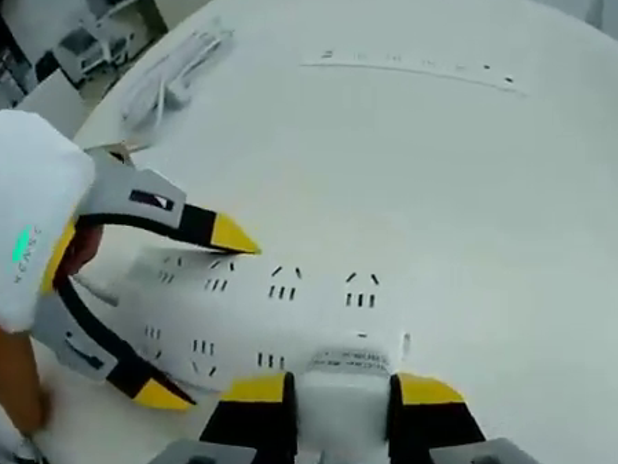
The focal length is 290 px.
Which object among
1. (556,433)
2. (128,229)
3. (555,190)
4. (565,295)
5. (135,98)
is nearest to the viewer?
(556,433)

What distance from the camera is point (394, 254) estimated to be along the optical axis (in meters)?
0.188

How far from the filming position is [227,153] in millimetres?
265

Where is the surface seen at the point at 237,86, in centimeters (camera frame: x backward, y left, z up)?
(-32.3, 9.2, 18.1)

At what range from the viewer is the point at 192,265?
0.185 m

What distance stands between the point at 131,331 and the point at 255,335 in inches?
3.94

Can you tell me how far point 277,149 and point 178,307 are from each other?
0.157 meters

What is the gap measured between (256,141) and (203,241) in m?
0.136

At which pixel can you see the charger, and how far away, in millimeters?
[343,373], 92 millimeters

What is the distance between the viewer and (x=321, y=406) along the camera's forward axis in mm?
85

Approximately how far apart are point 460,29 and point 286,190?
384 millimetres

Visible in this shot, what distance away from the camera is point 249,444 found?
0.197ft

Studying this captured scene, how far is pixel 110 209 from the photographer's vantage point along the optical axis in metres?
0.126

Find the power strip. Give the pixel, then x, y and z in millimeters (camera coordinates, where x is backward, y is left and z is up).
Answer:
(260,314), at (-162, 29, -47)

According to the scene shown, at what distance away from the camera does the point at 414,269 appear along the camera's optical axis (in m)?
0.181

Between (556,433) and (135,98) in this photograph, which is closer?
(556,433)

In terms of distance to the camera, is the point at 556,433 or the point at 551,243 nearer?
the point at 556,433

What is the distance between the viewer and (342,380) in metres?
0.089

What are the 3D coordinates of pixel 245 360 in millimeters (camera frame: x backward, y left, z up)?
(-154, 38, -73)
